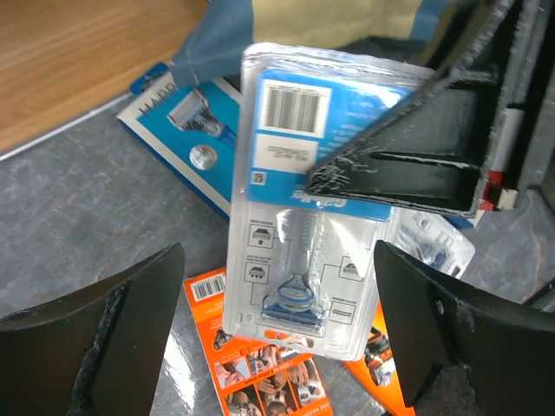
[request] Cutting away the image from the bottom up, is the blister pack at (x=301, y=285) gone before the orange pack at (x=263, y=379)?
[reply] no
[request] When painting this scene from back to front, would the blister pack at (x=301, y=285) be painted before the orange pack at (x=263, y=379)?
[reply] no
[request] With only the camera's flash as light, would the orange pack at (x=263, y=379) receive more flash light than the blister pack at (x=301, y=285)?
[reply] no
